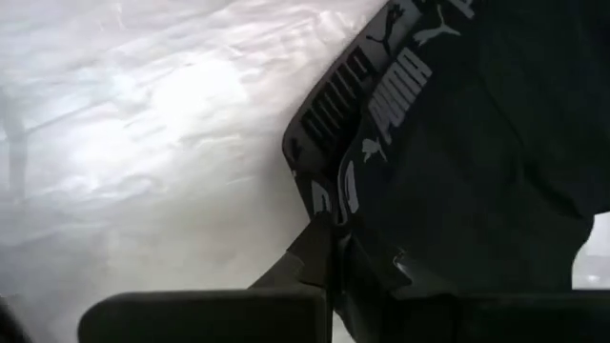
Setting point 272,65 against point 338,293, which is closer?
point 338,293

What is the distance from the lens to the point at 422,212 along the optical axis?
22.2 centimetres

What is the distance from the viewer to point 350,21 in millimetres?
200

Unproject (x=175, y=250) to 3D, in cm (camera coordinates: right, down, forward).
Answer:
(-7.4, 4.3, 17.2)

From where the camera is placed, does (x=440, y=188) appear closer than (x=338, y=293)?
No

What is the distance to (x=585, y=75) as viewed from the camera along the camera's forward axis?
25.6cm

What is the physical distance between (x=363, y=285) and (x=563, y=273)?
0.294 meters

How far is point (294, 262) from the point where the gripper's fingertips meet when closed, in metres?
0.042

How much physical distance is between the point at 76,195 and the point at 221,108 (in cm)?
8.6

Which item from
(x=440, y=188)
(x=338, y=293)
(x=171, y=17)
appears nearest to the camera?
(x=338, y=293)

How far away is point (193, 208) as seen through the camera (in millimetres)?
174

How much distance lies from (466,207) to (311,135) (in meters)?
0.139

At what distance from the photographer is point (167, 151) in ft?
0.549

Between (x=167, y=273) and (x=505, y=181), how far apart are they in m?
0.253

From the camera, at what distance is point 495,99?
0.774ft

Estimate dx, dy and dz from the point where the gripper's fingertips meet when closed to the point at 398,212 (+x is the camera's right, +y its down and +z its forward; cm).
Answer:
(5.3, 0.8, 10.5)

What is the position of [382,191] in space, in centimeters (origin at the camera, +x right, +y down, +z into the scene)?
(5.0, 1.2, 20.7)

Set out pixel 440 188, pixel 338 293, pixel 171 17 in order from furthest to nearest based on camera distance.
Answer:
pixel 440 188, pixel 171 17, pixel 338 293

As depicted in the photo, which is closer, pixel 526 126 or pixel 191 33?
pixel 191 33

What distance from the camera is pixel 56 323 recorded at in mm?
155

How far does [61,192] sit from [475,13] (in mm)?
287

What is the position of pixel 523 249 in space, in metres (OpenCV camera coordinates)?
(0.180, 0.062, 0.254)

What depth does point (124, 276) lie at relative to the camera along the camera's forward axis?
164mm

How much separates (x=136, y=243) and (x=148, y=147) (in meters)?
0.052

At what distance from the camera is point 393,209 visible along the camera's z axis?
213 millimetres

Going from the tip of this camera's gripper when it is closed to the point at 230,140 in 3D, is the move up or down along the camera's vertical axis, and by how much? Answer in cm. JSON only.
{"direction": "up", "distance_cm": 3.9}

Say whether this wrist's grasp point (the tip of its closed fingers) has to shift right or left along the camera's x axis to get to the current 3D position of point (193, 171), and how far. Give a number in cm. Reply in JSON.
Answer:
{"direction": "left", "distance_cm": 7.4}
